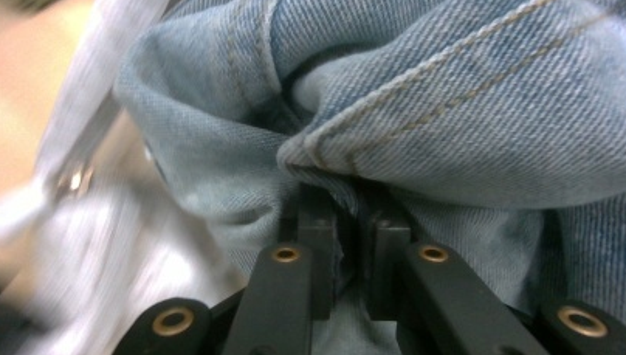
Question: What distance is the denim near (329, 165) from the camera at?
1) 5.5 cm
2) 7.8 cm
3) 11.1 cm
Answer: 2)

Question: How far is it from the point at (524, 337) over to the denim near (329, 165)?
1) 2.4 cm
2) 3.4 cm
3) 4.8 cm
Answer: 3)

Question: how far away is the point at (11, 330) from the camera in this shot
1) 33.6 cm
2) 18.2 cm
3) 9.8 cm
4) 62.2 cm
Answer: 3)

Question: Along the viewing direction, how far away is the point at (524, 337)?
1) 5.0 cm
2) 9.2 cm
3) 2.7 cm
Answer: 1)

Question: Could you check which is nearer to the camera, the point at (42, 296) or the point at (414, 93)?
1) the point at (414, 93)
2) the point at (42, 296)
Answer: 1)

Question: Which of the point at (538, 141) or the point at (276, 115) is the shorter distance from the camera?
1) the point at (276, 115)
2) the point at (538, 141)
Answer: 2)

